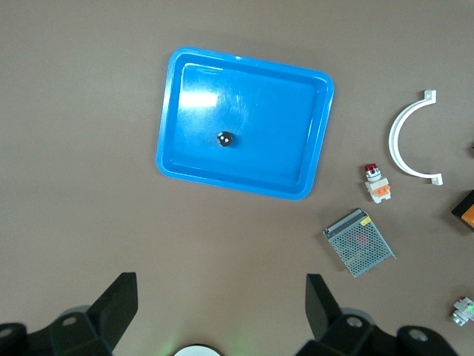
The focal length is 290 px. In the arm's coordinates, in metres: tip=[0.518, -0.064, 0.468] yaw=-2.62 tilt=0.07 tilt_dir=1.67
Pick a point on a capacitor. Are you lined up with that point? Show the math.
Capacitor: at (224, 139)
Spot straight below the gripper: (240, 178)
Error right in the image ≈ -0.030 m
Error up in the image ≈ 0.083 m
Image right, in the arm's axes = (cos(yaw), sin(yaw)) = (cos(-2.62), sin(-2.62)) = (-0.867, -0.498)
Image up, in the arm's axes = (-sin(yaw), cos(yaw)) = (0.498, -0.867)
Move = error right × image right + error up × image up = -0.030 × (-0.867, -0.498) + 0.083 × (0.498, -0.867) = (0.067, -0.057) m
New position = tip + move = (0.518, -0.064) + (0.067, -0.057) = (0.585, -0.121) m
Distance to move = √(0.067² + (-0.057)²) = 0.088 m
Lined up (within 0.02 m)? 0.088 ≥ 0.02, so no
